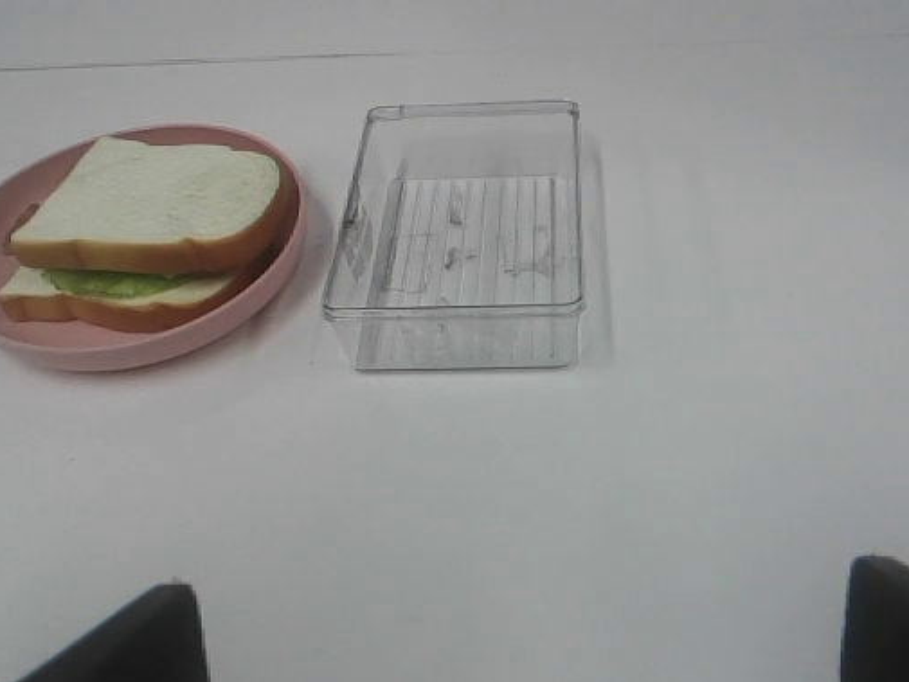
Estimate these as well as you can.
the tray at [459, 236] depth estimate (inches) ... 21.8
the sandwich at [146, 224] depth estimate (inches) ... 19.2
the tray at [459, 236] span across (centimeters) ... 14.7
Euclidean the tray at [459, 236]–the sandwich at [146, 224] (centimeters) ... 17.7
